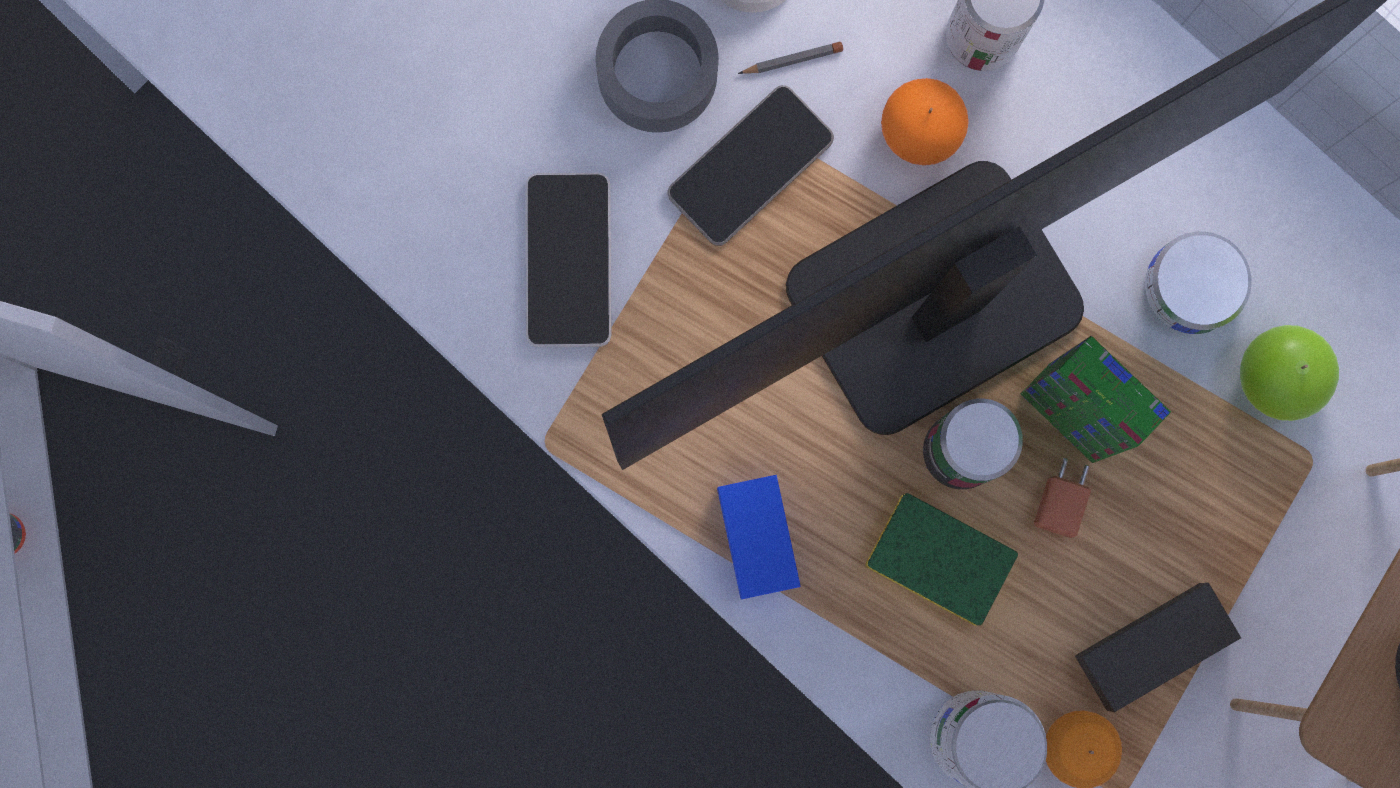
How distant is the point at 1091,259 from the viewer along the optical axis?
5.811ft

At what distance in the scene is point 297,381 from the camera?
2.637 m

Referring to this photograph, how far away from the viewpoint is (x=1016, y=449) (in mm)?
1627

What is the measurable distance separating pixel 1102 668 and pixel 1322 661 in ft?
0.652

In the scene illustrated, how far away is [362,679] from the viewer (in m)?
2.597

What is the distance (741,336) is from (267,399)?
150.5cm

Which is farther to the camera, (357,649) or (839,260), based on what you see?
(357,649)

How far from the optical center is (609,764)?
2.589 m

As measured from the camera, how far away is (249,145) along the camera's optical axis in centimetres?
177.1

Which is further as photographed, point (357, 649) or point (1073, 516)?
point (357, 649)

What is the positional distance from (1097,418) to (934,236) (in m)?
0.407

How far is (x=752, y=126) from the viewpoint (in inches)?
69.63

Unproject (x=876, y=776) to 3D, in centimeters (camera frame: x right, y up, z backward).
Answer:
(22.4, -48.6, -259.3)

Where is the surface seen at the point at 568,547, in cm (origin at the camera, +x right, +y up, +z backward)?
(-16.9, -19.7, -261.9)

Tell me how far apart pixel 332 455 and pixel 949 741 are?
1.230m

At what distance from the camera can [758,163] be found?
69.50 inches

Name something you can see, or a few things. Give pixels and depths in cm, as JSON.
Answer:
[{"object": "sponge", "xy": [941, 559], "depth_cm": 171.2}, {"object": "pencil", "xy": [795, 58], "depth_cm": 177.8}]
